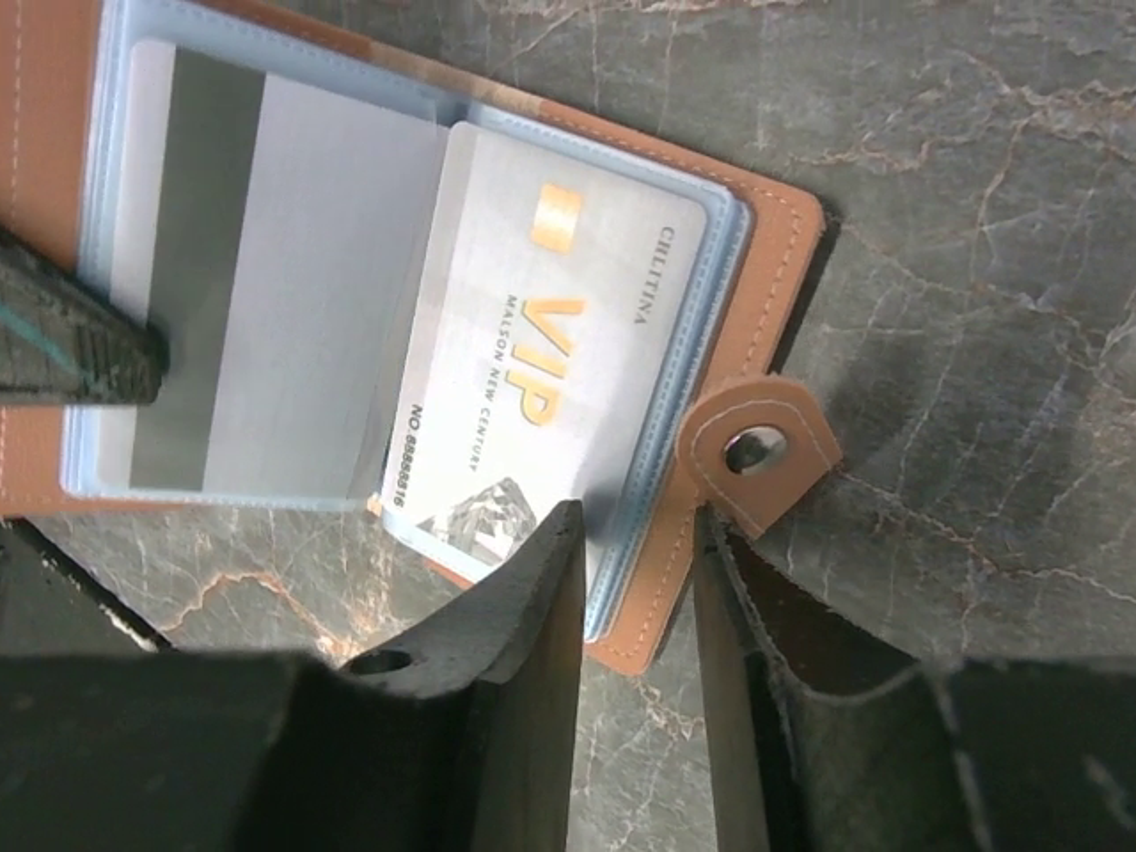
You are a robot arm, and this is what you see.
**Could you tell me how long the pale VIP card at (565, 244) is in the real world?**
9.0 centimeters end to end.

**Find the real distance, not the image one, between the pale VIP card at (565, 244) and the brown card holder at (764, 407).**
About 4.8 centimeters apart.

